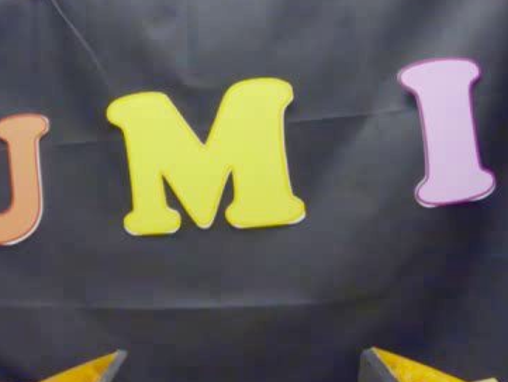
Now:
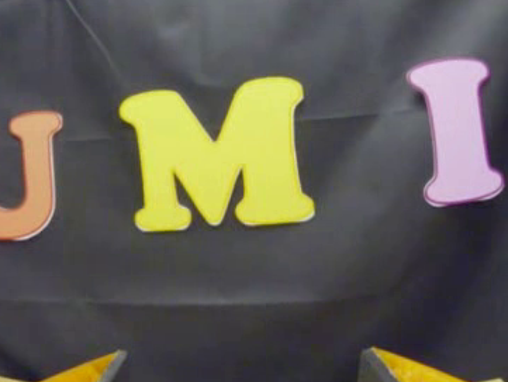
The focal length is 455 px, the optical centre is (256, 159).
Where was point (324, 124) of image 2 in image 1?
[314, 125]
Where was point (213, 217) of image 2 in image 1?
[203, 220]
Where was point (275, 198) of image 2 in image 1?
[265, 200]
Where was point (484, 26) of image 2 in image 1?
[476, 25]
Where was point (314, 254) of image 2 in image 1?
[306, 256]
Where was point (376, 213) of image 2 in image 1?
[368, 214]
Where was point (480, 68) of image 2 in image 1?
[471, 68]
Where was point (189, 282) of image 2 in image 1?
[180, 286]
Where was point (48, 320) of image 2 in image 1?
[39, 326]
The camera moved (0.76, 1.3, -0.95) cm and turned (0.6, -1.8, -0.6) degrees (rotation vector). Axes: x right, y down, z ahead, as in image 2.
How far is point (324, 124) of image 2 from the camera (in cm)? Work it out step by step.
In image 1: (314, 125)
Lens distortion: too large to triangulate
Depth by eye ≈ 82.1 cm
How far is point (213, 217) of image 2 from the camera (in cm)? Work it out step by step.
In image 1: (203, 220)
Lens distortion: too large to triangulate
Depth by eye ≈ 82.2 cm
